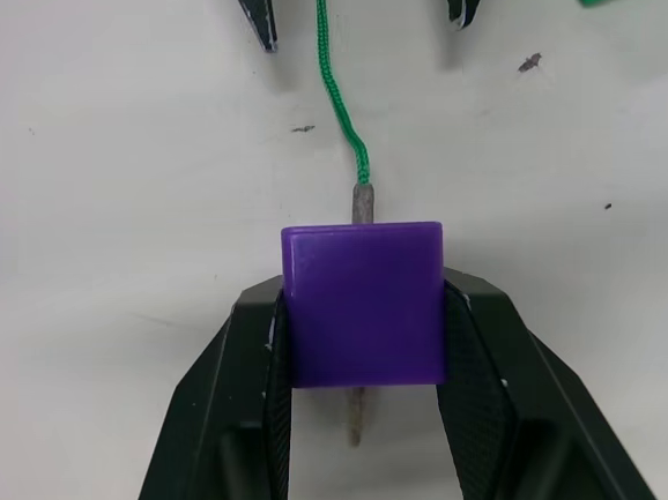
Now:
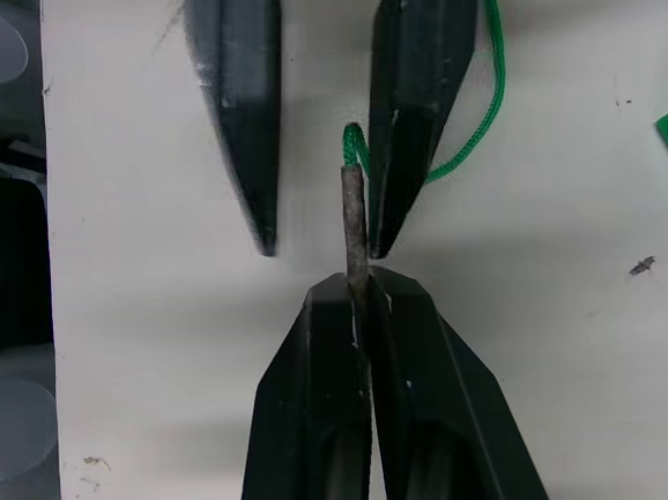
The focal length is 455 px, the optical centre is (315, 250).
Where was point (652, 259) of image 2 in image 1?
[539, 55]
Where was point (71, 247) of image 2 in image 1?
out of view
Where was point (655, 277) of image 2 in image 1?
[546, 75]
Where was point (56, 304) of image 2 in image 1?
out of view
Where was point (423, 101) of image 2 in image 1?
moved
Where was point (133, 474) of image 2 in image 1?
[0, 329]
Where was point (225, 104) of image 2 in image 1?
moved
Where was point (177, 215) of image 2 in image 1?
[43, 56]
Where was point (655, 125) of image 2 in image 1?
out of view
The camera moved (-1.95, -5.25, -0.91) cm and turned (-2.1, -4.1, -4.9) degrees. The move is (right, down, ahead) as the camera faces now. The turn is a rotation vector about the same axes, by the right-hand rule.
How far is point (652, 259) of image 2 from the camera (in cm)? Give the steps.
Same point in image 1: (539, 55)
Lens distortion: small
Corrected for the turn = (539, 55) rotated by (2.1, 4.1, 4.9) degrees = (603, 49)
Parallax in y = 49 - 259 = -210 px
Pixels from centre = 49 - 250 = -201 px
Depth = (focal length * move down - pixels from centre * move ahead) / parallax = (455 * (-5.25) - (-201) * (-0.91)) / (-210) = (-2388.75 - 182.91) / (-210) = -2571.66 / (-210) = 12.2 cm
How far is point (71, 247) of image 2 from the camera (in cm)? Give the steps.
Same point in image 1: out of view, so can't triangulate
Depth by eye ≈ 13.5 cm
